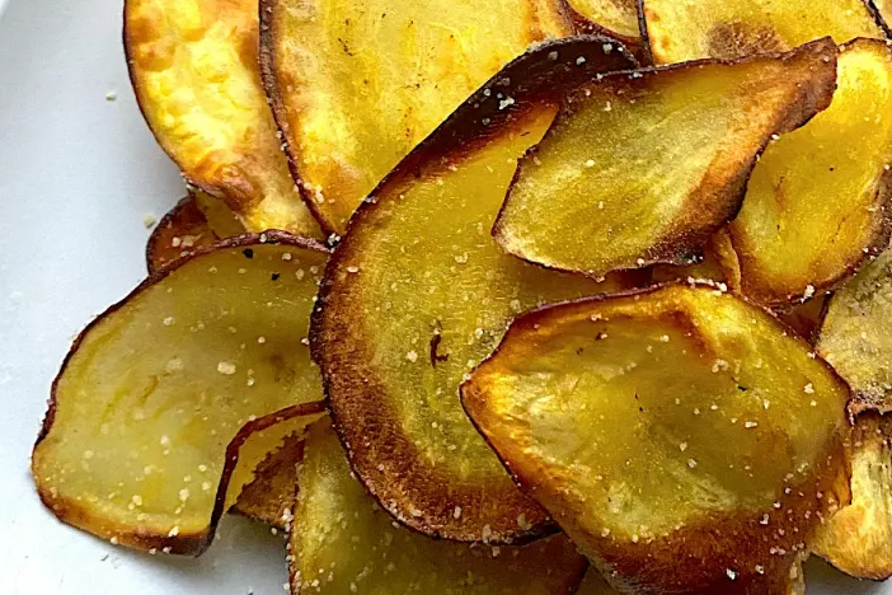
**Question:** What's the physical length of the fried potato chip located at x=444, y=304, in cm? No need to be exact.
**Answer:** I'd guess 7 cm.

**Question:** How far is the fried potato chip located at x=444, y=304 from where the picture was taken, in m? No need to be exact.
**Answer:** I'd say 0.33 m.

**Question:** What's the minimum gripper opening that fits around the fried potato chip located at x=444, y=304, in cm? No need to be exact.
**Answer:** Around 4 cm across.

